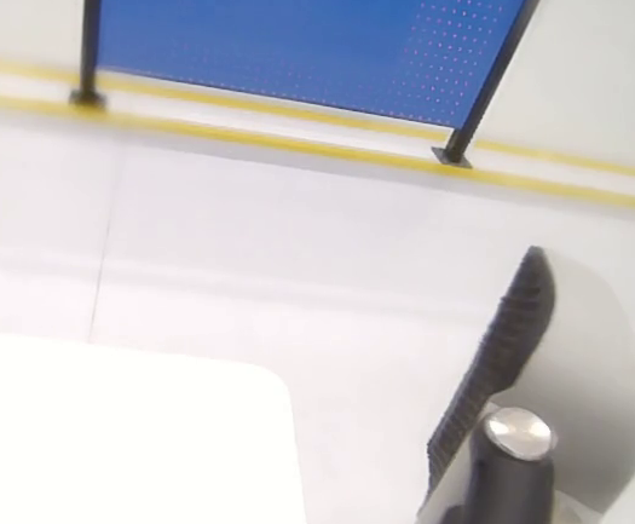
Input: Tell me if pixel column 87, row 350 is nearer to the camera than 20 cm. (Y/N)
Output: N
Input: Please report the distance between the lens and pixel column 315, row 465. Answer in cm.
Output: Approximately 119 cm.
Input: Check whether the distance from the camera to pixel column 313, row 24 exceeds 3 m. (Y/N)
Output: N
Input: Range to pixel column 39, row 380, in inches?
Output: Roughly 16 in from the viewpoint.
